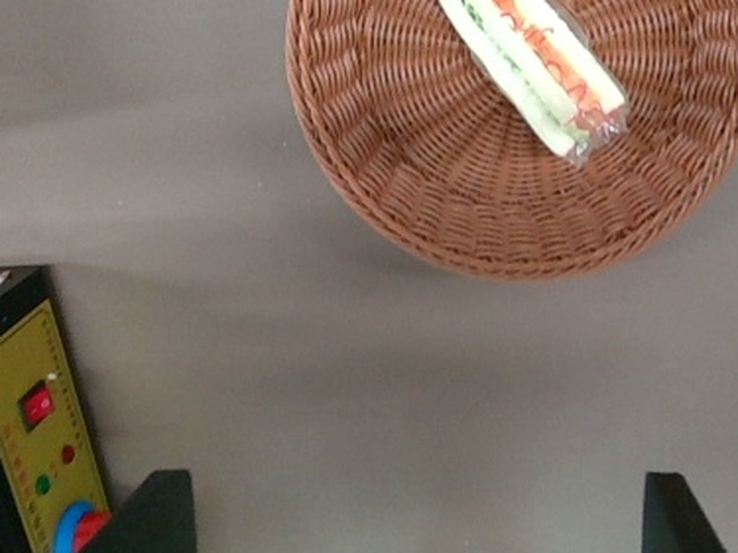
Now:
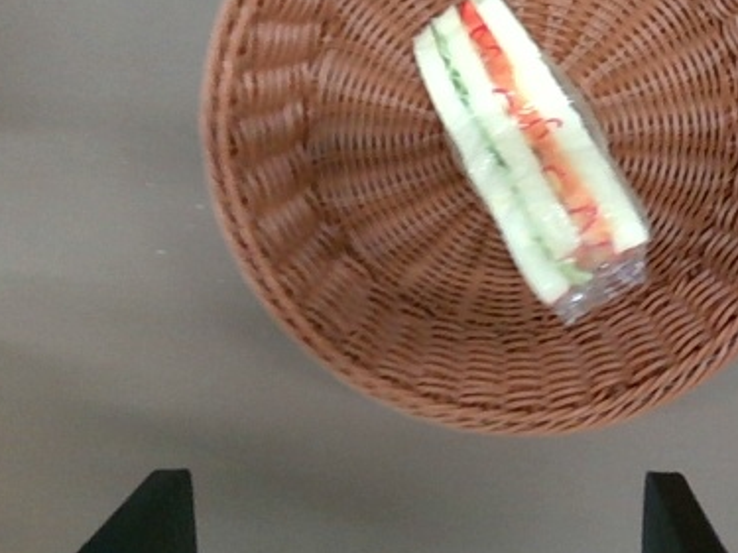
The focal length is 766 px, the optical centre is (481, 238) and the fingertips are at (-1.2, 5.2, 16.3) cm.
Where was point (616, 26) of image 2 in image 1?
out of view
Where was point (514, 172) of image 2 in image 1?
[524, 70]
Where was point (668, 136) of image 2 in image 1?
[636, 34]
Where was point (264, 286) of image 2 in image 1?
[349, 190]
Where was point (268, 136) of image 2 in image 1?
[335, 78]
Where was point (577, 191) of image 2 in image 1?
[571, 76]
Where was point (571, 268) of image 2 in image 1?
[574, 128]
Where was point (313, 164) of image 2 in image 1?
[369, 95]
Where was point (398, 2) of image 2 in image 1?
out of view
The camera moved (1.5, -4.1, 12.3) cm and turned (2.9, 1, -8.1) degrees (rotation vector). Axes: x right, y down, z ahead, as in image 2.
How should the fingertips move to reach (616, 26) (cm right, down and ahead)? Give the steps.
Same point in image 1: out of view, so can't triangulate
Depth by eye ≈ 36.2 cm
Right of the camera = (x − centre x) × depth / focal length = (616 − 481) × 36.2 / 766 = 6.4 cm
Down from the camera = (y − centre y) × depth / focal length = (26 − 238) × 36.2 / 766 = -10.0 cm
Offset = (right, down, depth) − fingertips = (6.4, -10.0, 36.2) − (-1.2, 5.2, 16.3) = (7.6, -15.2, 19.9) cm
Would closing now pinch that exact spot? no
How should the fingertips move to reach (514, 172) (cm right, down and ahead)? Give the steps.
Same point in image 1: (524, 70)
Lens distortion: small
Without the rotation = (524, 70) rotated by (-2.9, -1, 8.1) degrees = (531, 117)
Disparity in y = 117 − 172 = -55 px
Pixels from centre = 117 − 238 = -121 px
Depth = (focal length × move down − pixels from centre × move ahead) / disparity = (766 × (-4.1) − (-121) × 12.3) / (-55) = (-3140.6 − (-1488.3)) / (-55) = -1652.3 / (-55) = 30.0 cm
Right of the camera = (x − centre x) × depth / focal length = (514 − 481) × 30.0 / 766 = 1.3 cm
Down from the camera = (y − centre y) × depth / focal length = (172 − 238) × 30.0 / 766 = -2.6 cm
Offset = (right, down, depth) − fingertips = (1.3, -2.6, 30.0) − (-1.2, 5.2, 16.3) = (2.5, -7.8, 13.7) cm
Would closing now pinch that exact spot? no
